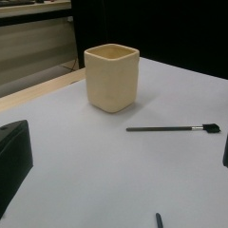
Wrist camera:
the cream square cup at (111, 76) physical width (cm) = 10
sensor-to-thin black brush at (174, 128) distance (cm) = 36
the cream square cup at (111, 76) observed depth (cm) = 35
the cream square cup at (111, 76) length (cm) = 14
